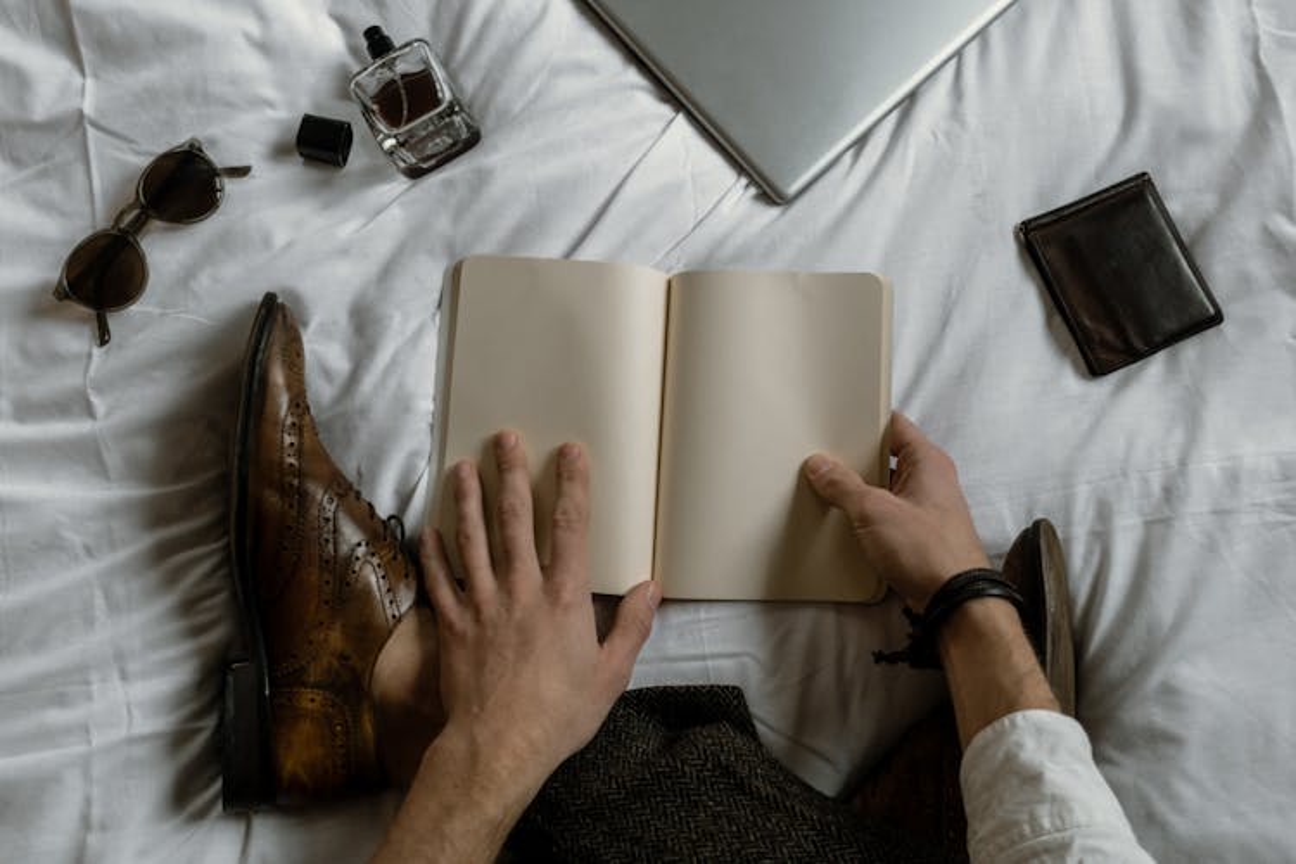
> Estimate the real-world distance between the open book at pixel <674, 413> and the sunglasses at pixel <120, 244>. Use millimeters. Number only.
353
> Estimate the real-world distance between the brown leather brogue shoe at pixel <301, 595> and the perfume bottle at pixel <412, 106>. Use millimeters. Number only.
304
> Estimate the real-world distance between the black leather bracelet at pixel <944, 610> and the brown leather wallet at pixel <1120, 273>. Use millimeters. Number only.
248
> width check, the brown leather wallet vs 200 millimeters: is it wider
no
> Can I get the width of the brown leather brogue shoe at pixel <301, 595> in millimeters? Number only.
104
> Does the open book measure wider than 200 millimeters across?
yes
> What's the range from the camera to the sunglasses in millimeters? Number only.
883
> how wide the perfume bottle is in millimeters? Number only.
55
